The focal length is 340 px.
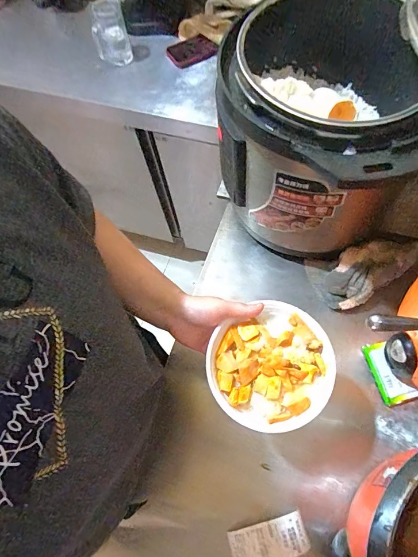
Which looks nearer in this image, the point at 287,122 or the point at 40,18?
the point at 287,122

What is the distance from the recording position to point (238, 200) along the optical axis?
2.119 ft

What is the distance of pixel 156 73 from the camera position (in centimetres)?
99.6

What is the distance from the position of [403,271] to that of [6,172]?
0.621 metres

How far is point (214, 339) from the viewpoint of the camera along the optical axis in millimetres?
457

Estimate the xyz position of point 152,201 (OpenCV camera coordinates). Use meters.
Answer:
(-0.193, -0.263, 1.235)

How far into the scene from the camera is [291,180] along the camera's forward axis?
1.679 feet

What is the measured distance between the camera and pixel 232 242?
739mm

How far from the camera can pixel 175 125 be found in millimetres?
934

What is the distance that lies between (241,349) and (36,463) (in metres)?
0.270

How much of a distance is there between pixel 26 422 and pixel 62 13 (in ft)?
4.283

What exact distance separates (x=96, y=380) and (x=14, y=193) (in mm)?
164

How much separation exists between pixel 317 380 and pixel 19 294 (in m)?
0.350

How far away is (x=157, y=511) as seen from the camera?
50.1 cm

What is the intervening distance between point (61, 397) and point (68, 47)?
1.228 meters

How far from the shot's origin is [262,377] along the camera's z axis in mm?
428

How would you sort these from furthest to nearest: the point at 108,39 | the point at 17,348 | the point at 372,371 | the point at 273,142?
the point at 108,39 > the point at 372,371 > the point at 273,142 > the point at 17,348

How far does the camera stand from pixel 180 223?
1.407 meters

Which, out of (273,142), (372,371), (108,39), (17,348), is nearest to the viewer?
(17,348)

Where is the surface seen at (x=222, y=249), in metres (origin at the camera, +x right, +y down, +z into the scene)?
(0.033, -0.059, 0.741)

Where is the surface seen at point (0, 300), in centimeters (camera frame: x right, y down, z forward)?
(-14.2, 1.6, 24.2)

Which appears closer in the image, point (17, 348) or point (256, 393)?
point (17, 348)

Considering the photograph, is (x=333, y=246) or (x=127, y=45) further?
(x=127, y=45)
